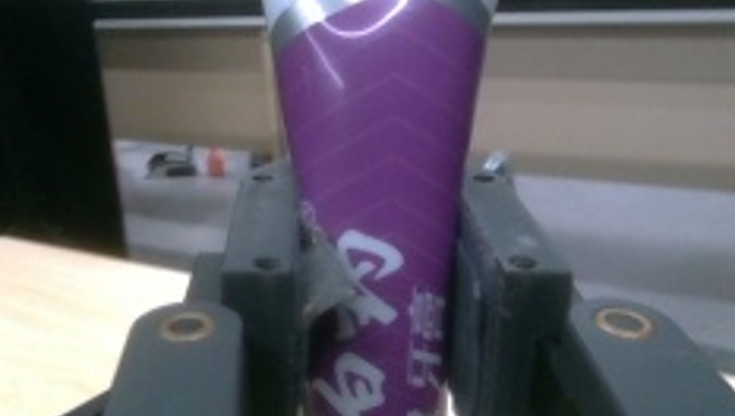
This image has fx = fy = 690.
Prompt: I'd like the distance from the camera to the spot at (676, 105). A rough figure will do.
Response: 1.4 metres.

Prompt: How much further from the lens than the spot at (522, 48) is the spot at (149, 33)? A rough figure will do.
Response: 0.3 metres.

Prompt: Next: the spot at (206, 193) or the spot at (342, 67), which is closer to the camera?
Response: The spot at (342, 67).

